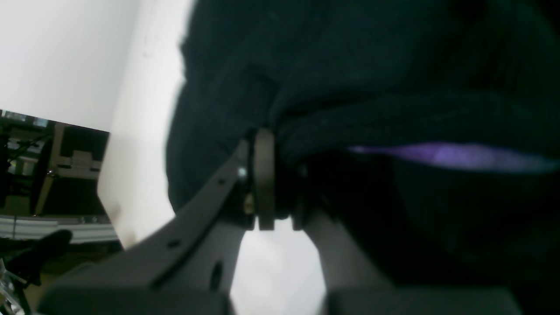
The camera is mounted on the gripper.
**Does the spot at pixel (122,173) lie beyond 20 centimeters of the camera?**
Yes.

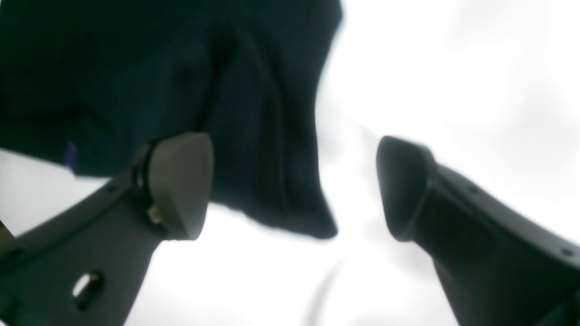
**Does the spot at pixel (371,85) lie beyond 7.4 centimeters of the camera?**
Yes.

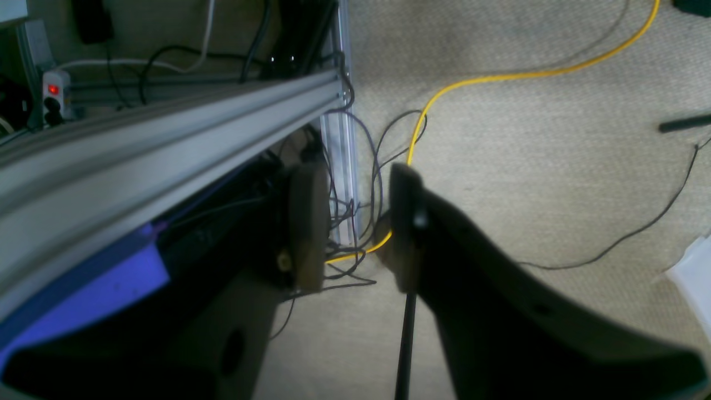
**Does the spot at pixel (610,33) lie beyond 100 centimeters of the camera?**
No.

